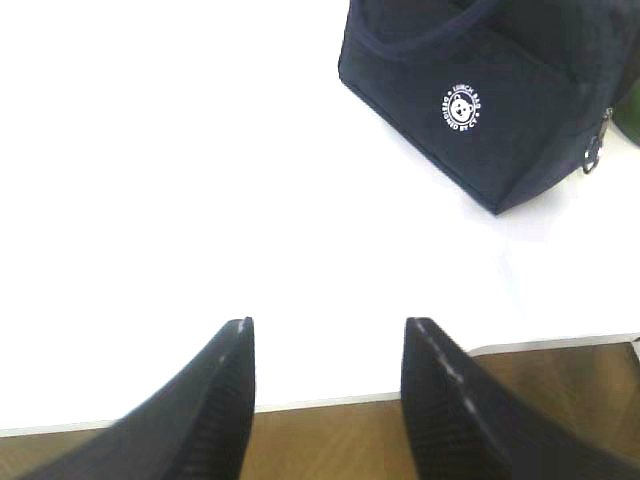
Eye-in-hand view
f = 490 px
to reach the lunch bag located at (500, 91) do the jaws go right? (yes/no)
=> yes
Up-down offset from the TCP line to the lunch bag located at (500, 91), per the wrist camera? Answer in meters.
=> up: 0.043 m
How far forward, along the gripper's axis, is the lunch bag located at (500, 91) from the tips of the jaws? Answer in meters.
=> roughly 0.216 m
